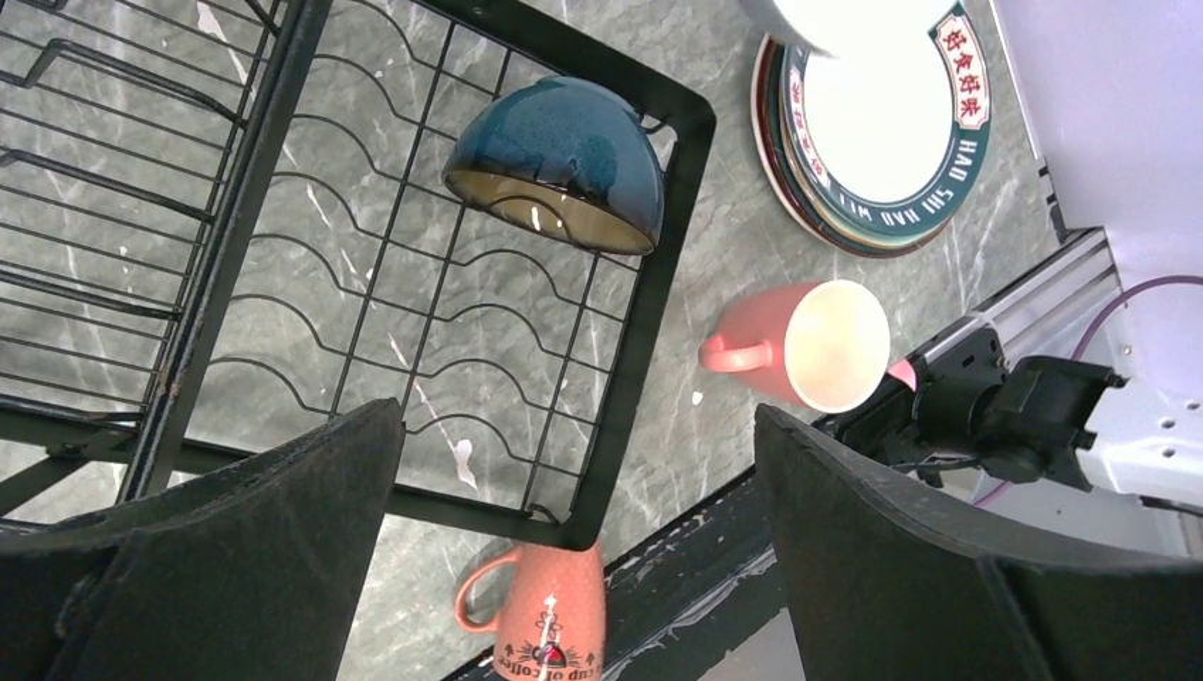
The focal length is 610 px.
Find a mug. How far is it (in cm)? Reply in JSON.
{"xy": [549, 620], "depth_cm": 36.4}
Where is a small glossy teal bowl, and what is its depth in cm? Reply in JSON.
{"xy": [553, 163], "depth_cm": 28.1}
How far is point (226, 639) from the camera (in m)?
0.08
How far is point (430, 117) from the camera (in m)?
0.38
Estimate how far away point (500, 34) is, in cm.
36.8
